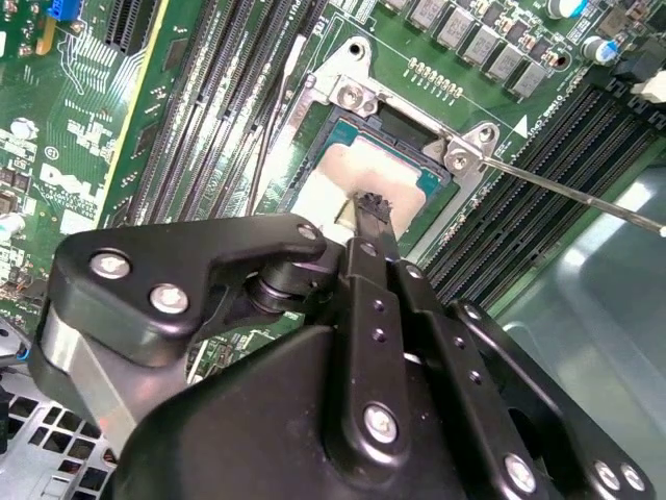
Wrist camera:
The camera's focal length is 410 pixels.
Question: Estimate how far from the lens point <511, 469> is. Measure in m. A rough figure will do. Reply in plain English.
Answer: The camera is separated from point <511, 469> by 0.06 m.

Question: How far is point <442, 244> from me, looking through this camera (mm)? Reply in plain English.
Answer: Seen from the camera, point <442, 244> lies at a depth of 175 mm.

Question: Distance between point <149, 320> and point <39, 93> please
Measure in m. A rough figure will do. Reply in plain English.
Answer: Measured point to point, point <149, 320> and point <39, 93> are 0.13 m apart.

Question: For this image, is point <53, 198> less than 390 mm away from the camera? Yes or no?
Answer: Yes

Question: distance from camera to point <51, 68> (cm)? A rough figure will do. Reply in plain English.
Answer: From where the picture was taken, point <51, 68> is about 14 cm away.

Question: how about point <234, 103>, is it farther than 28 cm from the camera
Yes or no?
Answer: No

